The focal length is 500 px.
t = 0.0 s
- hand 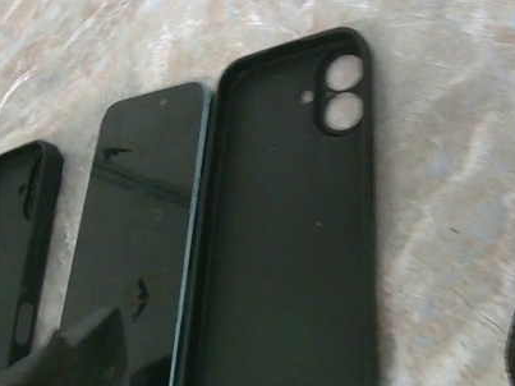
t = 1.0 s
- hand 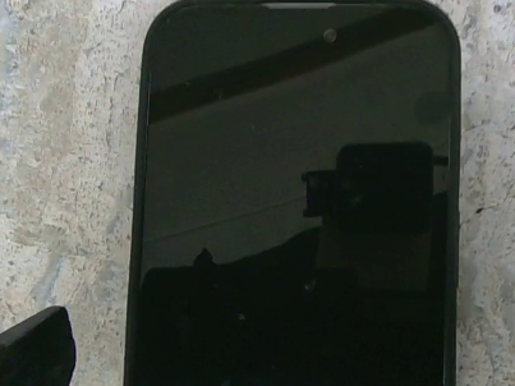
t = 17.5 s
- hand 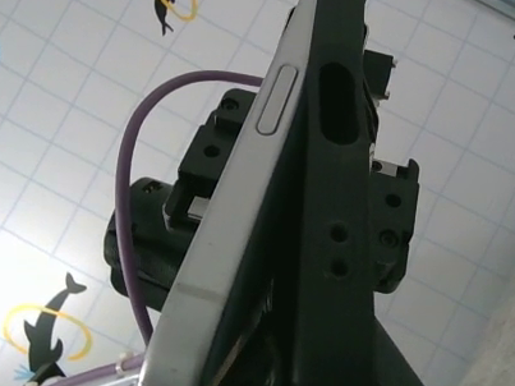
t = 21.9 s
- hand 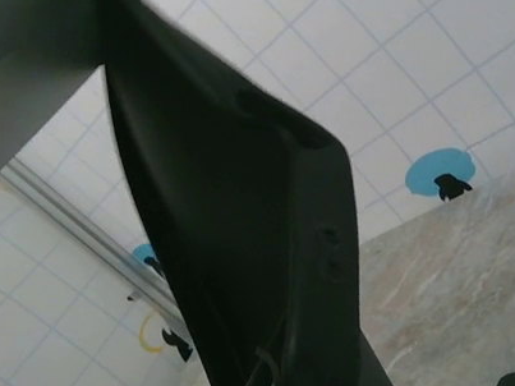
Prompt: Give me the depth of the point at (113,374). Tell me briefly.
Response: Roughly 85.5 cm.

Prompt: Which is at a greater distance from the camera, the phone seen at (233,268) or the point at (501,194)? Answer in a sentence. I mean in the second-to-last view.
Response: The point at (501,194) is the more distant one.

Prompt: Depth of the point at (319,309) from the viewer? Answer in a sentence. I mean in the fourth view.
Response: The point at (319,309) sits about 6.9 cm away.

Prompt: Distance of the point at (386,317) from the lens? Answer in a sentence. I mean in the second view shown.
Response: It's about 10.9 cm away.

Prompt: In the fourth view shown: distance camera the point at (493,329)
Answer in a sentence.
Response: That's 38.9 cm.

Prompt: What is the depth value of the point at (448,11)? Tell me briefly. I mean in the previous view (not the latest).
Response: Approximately 77.2 cm.

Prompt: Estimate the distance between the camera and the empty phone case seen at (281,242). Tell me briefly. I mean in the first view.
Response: Maybe 19.1 cm.

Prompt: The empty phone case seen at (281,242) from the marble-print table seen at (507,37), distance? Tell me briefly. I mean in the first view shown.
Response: roughly 11.1 cm

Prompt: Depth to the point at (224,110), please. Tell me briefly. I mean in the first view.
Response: Somewhere near 22.2 cm.

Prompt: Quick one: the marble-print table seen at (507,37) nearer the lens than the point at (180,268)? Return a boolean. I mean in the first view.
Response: True

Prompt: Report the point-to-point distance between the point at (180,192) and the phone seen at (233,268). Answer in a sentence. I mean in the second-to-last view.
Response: The distance is about 13.4 cm.

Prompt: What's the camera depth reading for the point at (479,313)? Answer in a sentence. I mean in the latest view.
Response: Its depth is about 41.2 cm.

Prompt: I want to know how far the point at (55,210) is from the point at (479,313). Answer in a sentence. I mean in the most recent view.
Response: My estimate is 70.8 cm.

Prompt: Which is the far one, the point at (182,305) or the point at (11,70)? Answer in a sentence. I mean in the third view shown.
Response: The point at (11,70) is further away.

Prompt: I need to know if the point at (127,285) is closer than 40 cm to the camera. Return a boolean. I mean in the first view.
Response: True

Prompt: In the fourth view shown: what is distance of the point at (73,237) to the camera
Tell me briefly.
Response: Approximately 89.9 cm.

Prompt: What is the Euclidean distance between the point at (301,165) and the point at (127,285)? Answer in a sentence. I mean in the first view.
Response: That's roughly 9.1 cm.

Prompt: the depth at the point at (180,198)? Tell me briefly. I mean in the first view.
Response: Close to 21.6 cm.

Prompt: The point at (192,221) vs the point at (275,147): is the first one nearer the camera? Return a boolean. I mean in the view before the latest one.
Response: False

